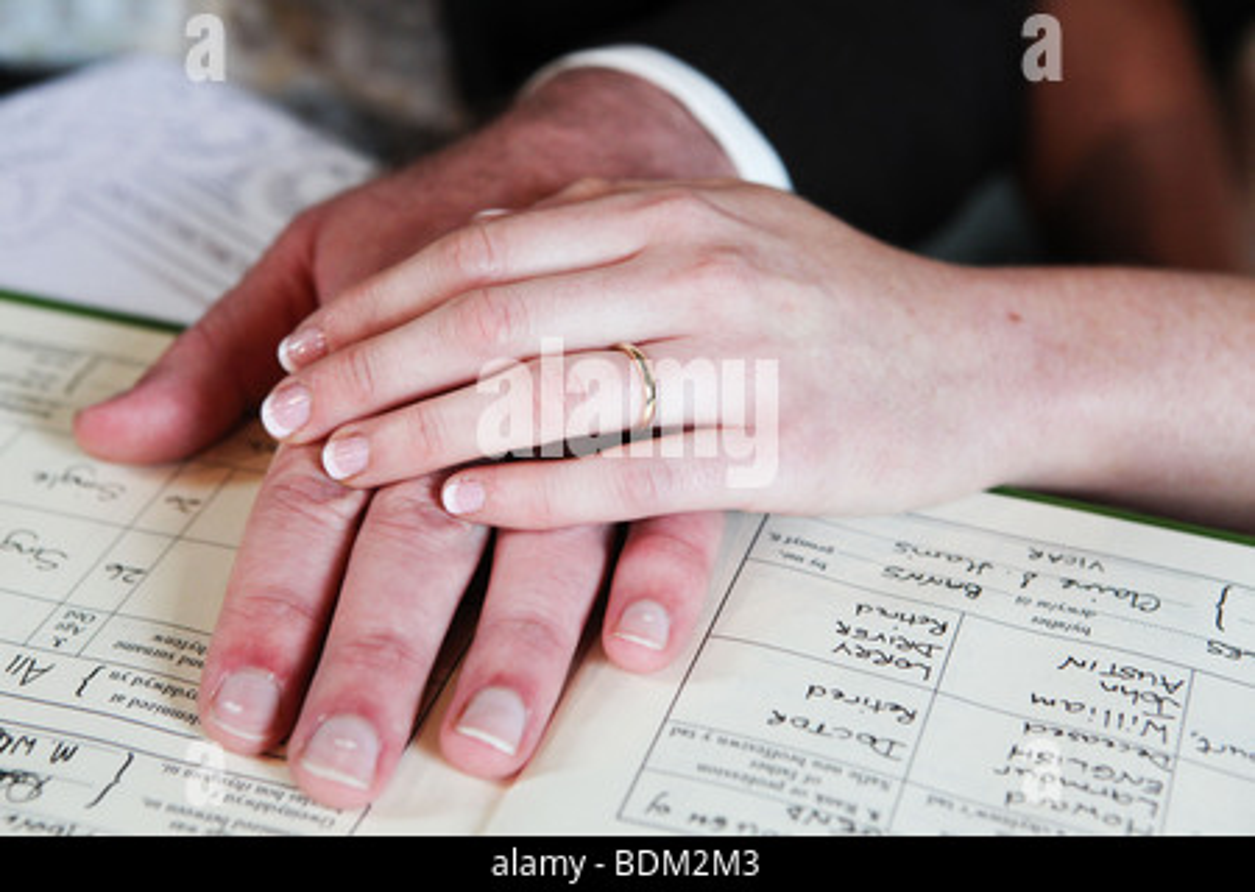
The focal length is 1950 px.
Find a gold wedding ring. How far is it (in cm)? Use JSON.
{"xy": [645, 380], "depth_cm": 42.7}
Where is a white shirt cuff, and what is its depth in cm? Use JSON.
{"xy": [693, 101], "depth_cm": 56.2}
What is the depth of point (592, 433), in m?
0.43
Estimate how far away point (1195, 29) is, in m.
0.75
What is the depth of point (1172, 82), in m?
0.71
